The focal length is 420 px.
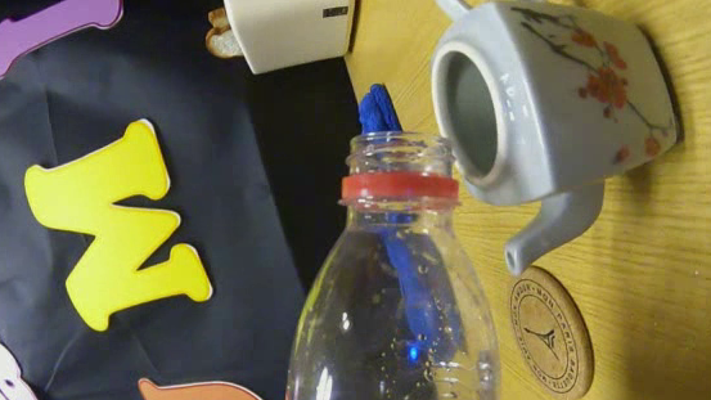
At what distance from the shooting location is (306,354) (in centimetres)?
9.0

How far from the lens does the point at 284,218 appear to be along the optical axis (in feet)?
1.984

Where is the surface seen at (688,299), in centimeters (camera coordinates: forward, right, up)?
(10.8, 11.9, -3.5)

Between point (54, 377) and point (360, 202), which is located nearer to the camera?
point (360, 202)

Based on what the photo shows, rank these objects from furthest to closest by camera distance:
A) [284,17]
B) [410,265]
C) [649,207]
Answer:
[284,17] > [649,207] > [410,265]

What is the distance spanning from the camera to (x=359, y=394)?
0.262 feet

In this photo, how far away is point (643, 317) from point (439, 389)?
0.115 m

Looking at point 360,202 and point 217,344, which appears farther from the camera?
point 217,344

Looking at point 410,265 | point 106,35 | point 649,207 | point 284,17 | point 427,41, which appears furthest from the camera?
point 106,35

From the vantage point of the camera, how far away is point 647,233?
0.129 m

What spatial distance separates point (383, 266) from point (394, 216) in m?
0.014

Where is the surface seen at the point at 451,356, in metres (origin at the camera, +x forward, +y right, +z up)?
(0.082, 0.021, -0.039)

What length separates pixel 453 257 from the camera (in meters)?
0.094

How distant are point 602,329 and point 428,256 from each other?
0.137m

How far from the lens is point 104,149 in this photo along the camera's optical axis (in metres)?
0.585

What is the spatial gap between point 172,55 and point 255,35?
254 mm

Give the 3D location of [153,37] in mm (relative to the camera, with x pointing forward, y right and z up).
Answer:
(581, -337, 320)

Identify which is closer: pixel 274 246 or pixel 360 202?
pixel 360 202

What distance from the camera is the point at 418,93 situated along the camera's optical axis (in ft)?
1.179

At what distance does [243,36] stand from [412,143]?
0.397 meters

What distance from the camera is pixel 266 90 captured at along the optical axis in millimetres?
606

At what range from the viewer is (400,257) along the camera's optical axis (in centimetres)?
9.0

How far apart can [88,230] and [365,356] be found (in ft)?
2.240
